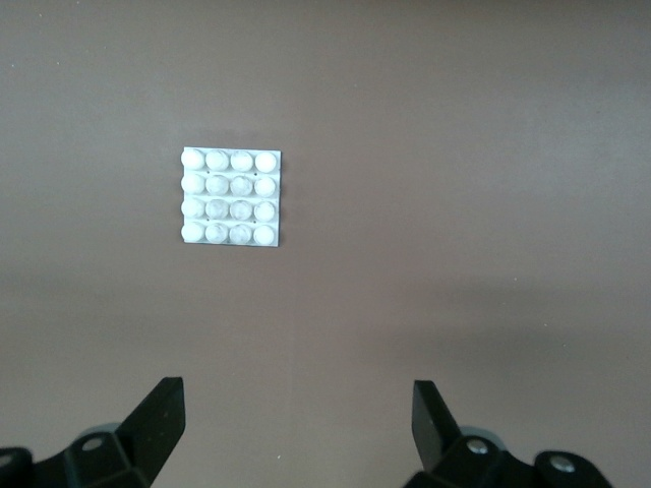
What's the spatial distance between the surface at <327, 177> and the surface at <168, 227> in mm? Use a full sentence.
=> In the real scene, the surface at <327, 177> and the surface at <168, 227> are separated by 228 mm, point to point.
Estimate the camera's range to the surface at <383, 224>. [mm] Use a full sentence.
=> Seen from the camera, the surface at <383, 224> lies at a depth of 531 mm.
From the viewpoint of this shot, is the surface at <139, 377> under 1000 mm away? Yes or no?
=> yes
Looking at this photo, what's the depth of the surface at <327, 177> in mm? Use a full sentence.
=> Measured from the camera, the surface at <327, 177> is 525 mm away.
Find the depth of the surface at <335, 176>. [mm] Use a full sentence.
=> The range from the camera to the surface at <335, 176> is 524 mm.
Range to the surface at <168, 227> in mm? Use a full sentence.
=> Relative to the camera, the surface at <168, 227> sits at a depth of 540 mm.
